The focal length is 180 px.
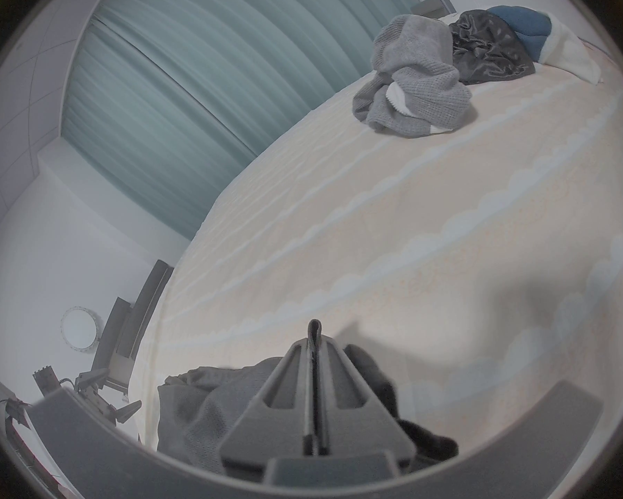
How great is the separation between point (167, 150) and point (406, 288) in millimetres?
2011

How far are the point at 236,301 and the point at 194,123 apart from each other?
1.62m

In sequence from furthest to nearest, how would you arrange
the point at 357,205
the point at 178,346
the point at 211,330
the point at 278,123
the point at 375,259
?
the point at 278,123
the point at 178,346
the point at 211,330
the point at 357,205
the point at 375,259

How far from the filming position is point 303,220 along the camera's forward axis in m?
0.21

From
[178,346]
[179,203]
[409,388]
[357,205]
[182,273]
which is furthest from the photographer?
[179,203]

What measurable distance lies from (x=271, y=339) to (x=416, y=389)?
4.38 inches

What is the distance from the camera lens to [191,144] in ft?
4.00

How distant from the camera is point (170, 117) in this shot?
1.02 m

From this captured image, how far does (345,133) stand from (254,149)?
1.27 metres

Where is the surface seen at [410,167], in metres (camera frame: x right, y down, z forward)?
(0.090, -0.074, 0.143)

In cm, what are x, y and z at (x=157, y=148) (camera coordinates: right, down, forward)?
(-143.0, -93.2, 119.7)

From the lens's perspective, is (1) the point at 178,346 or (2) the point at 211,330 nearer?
(2) the point at 211,330

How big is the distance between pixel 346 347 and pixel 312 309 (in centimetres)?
4.0

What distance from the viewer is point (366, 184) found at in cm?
17.1

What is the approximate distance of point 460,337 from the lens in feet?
0.21

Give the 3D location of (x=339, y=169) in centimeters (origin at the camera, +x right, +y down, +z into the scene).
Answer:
(3.8, -10.5, 22.4)

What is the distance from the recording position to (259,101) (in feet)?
3.32

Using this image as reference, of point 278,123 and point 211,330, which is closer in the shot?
point 211,330

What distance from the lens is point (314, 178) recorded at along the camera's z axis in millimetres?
258

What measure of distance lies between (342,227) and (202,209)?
2.08 metres

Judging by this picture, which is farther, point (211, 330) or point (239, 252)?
point (239, 252)

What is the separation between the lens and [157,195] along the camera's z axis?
159.9 cm

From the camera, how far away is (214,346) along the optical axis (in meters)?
0.19
